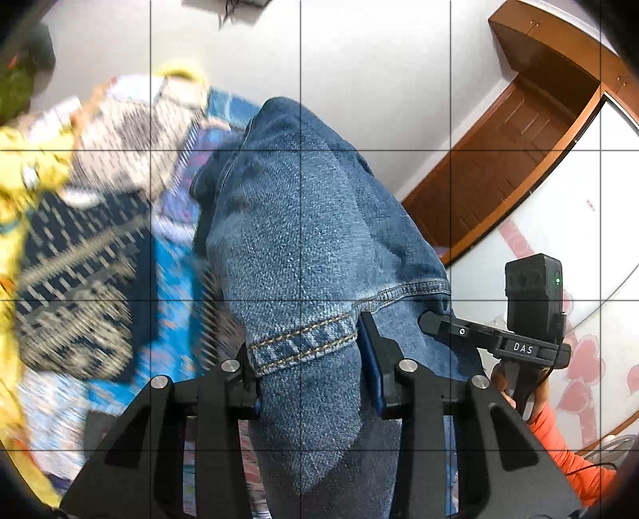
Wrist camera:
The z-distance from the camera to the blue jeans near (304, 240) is 11.0 centimetres.
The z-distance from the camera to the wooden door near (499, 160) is 147.6 centimetres.
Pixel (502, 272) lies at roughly 102.5 centimetres from the camera.
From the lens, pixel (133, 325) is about 21.5 centimetres away.
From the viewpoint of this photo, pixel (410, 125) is 164.4 centimetres away.
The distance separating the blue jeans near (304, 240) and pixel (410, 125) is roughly 198.7 centimetres.
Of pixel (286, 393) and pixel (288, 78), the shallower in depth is pixel (286, 393).
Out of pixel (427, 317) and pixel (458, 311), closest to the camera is pixel (427, 317).
